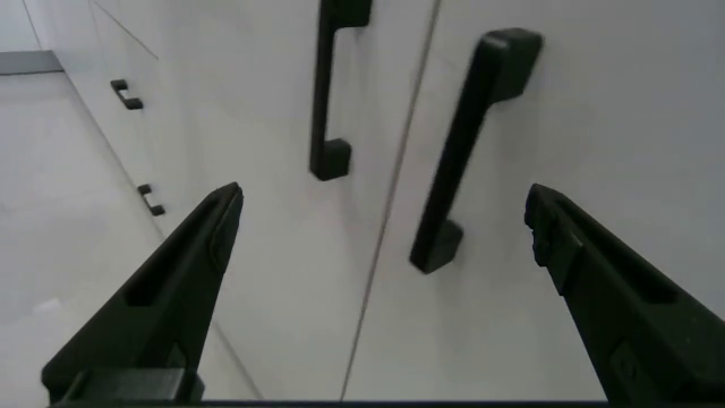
Q: Please tell me the depth of the spot at pixel (258, 128) as seen from the camera.
[1] 29.2 cm
[2] 13.3 cm
A: [1]
Q: how far away is the spot at pixel (619, 370) from the camera in this shot
[1] 14.2 cm
[2] 4.1 cm
[3] 7.6 cm
A: [3]
Q: What depth does the camera see the spot at pixel (190, 341) at?
[1] 2.3 cm
[2] 1.2 cm
[3] 4.4 cm
[4] 8.5 cm
A: [4]
Q: the spot at pixel (255, 127) or the spot at pixel (122, 144) nearer to camera
[1] the spot at pixel (255, 127)
[2] the spot at pixel (122, 144)
A: [1]
Q: Along the viewing direction, how far away is the spot at pixel (31, 305)?
[1] 138.3 cm
[2] 485.0 cm
[3] 73.8 cm
[4] 259.0 cm
A: [3]
Q: Find the distance between the spot at pixel (673, 314) and the camera.
[1] 10.9 cm
[2] 4.5 cm
[3] 7.0 cm
A: [3]
Q: Estimate the true distance between the spot at pixel (619, 370) and the spot at pixel (122, 144).
[1] 162.6 cm
[2] 61.5 cm
[3] 100.0 cm
[4] 37.8 cm
A: [3]
